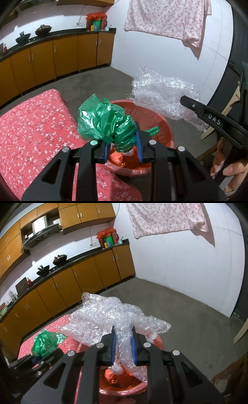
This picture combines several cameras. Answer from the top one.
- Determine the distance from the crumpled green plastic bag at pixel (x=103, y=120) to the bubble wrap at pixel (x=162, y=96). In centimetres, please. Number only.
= 10.0
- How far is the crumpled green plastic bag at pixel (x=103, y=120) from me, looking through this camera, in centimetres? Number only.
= 8.8
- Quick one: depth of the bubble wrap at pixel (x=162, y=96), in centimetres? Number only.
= 14.1
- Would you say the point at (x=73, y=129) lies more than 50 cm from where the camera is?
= no
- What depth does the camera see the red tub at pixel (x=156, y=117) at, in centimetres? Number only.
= 33.7
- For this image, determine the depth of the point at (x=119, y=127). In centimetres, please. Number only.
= 9.1
